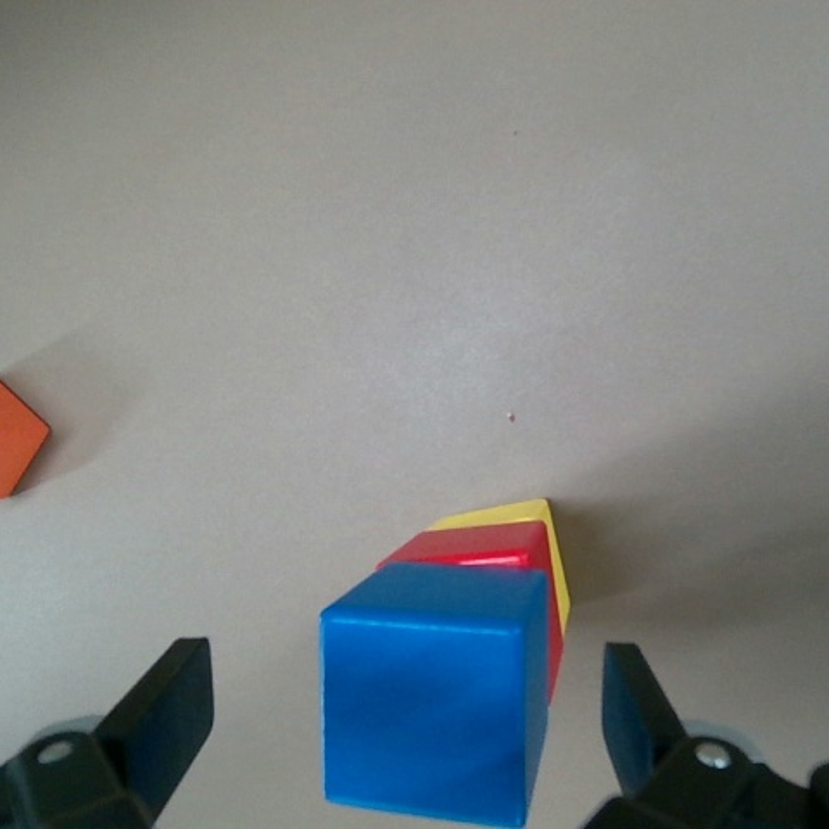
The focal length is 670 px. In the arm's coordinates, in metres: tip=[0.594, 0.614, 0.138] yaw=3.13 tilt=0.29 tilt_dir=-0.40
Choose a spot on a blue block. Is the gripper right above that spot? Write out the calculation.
Blue block: at (432, 648)
Going straight down, the gripper lands at: (414, 660)
Offset right in the image ≈ 0.008 m
Offset up in the image ≈ 0.007 m
Image right, in the arm's axes = (cos(yaw), sin(yaw)) = (cos(3.13), sin(3.13)) = (-1.000, 0.012)
Image up, in the arm's axes = (-sin(yaw), cos(yaw)) = (-0.012, -1.000)
Move = offset right * image right + offset up * image up = 0.008 * (-1.000, 0.012) + 0.007 * (-0.012, -1.000) = (-0.008, -0.007) m
Target = tip + move = (0.594, 0.614) + (-0.008, -0.007) = (0.586, 0.607) m
Length of the move = sqrt((-0.008)^2 + (-0.007)^2) = 0.011 m
Lined up (within 0.02 m)? 0.011 < 0.02, so yes
